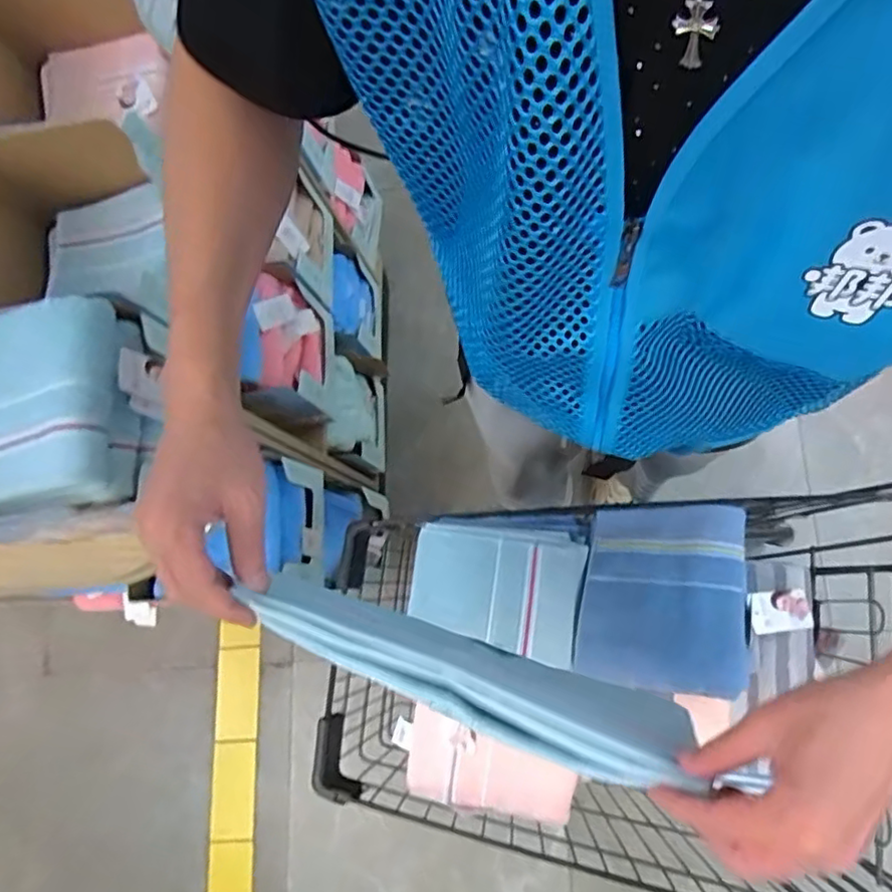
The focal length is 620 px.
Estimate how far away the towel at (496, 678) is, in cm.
45.3
